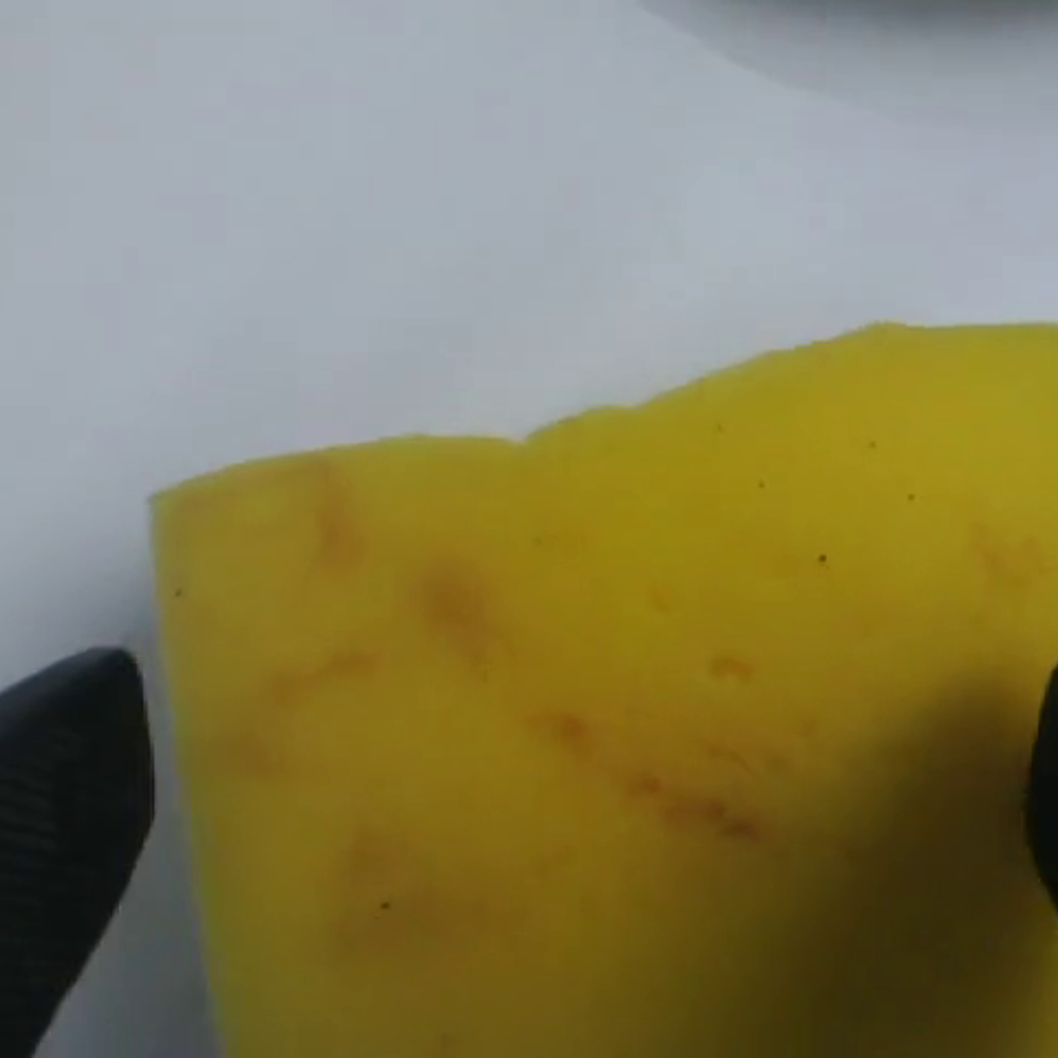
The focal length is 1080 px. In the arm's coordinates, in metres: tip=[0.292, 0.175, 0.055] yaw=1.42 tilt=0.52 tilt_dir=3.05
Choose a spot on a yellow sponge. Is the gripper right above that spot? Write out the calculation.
Yellow sponge: pixel (649, 660)
Spot straight below the gripper: (591, 785)
Gap right in the image ≈ 0.007 m
Gap up in the image ≈ 0.014 m
Image right, in the arm's axes = (cos(yaw), sin(yaw)) = (cos(1.42), sin(1.42)) = (0.150, 0.989)
Image up, in the arm's axes = (-sin(yaw), cos(yaw)) = (-0.989, 0.150)
Move = gap right × image right + gap up × image up = 0.007 × (0.150, 0.989) + 0.014 × (-0.989, 0.150) = (-0.013, 0.009) m
Goal = tip + move = (0.292, 0.175) + (-0.013, 0.009) = (0.279, 0.184) m
Length of the move = √((-0.013)² + 0.009²) = 0.016 m
Lined up (within 0.02 m)? 0.016 < 0.02, so yes
